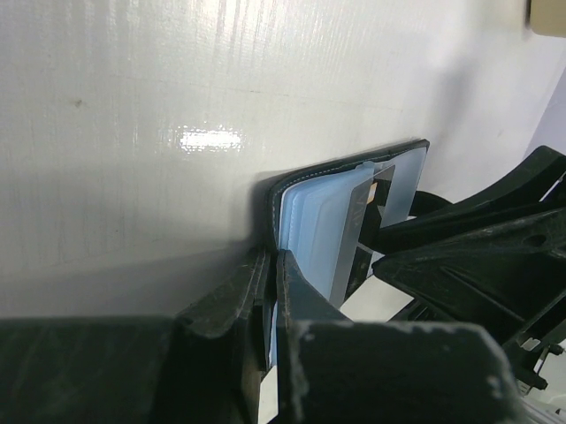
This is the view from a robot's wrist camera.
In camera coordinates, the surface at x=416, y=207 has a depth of 25.3cm.
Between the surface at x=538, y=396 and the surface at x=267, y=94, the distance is 48.8cm.
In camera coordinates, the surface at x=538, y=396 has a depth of 40.4cm.
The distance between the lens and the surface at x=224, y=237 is 13.1cm.
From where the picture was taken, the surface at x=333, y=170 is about 15.9cm away.
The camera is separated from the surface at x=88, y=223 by 9.1cm.
